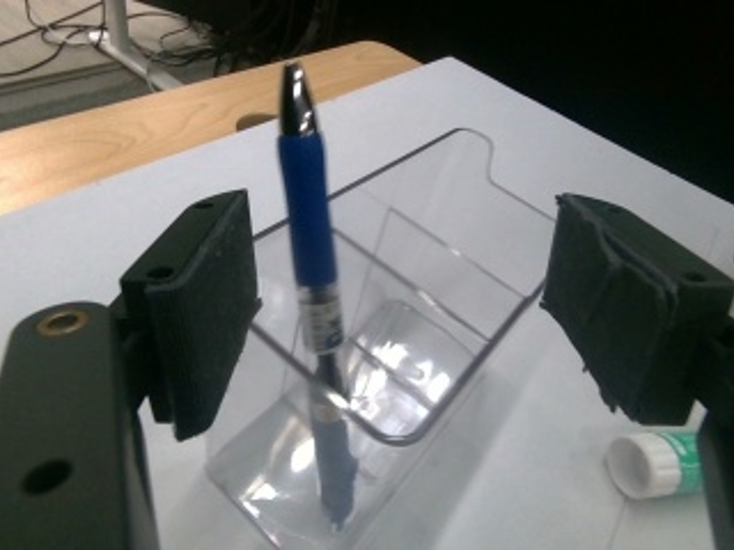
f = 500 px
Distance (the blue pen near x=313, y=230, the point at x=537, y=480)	15cm.
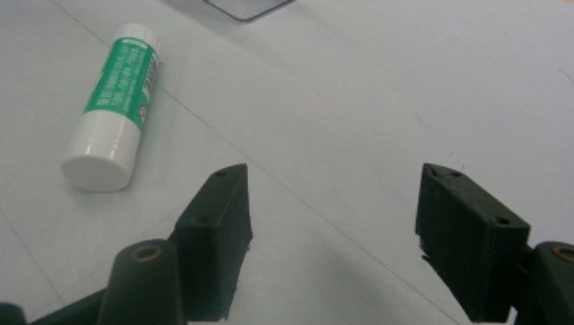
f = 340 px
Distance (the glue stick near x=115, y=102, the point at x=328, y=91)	11cm.
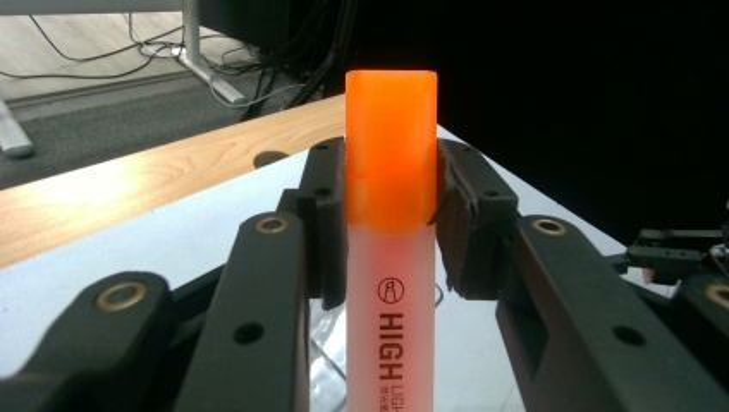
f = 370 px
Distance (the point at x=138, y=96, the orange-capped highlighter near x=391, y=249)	169cm.
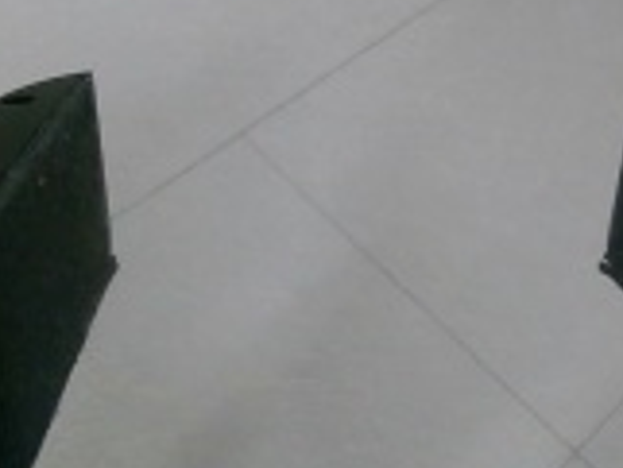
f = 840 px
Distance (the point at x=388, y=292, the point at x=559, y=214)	4cm.
